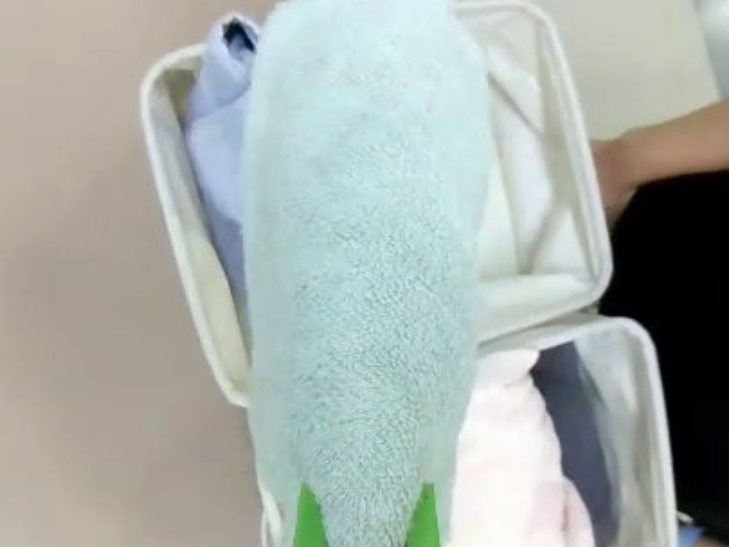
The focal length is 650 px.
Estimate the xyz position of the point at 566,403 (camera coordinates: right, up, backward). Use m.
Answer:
(0.156, -0.099, -0.483)

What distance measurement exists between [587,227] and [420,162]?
1.052 ft

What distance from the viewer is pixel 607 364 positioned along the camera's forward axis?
46.9cm

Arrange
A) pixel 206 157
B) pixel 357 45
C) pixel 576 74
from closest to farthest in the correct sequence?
pixel 357 45, pixel 206 157, pixel 576 74

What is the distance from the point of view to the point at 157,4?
0.483 meters

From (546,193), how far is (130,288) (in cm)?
33.6

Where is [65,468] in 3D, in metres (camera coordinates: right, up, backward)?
(-0.242, -0.153, -0.474)

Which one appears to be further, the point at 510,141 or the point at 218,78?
the point at 510,141

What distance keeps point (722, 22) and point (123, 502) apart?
6.412ft

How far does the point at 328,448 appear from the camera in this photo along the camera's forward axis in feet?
0.432

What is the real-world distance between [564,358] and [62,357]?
392 mm

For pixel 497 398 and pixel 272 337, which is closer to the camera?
pixel 272 337

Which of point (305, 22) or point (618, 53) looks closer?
point (305, 22)

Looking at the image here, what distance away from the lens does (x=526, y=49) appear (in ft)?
1.512

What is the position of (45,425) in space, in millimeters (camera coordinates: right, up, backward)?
(-256, -117, -471)

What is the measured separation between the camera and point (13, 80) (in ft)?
1.512

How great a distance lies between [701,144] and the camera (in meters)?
0.505

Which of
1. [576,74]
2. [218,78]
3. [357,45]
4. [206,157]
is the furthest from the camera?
[576,74]

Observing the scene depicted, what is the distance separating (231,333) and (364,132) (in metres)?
0.252

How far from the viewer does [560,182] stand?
0.483m

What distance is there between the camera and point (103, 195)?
47.8 centimetres

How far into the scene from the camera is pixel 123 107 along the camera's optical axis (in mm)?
480

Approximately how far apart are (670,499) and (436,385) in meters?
0.396
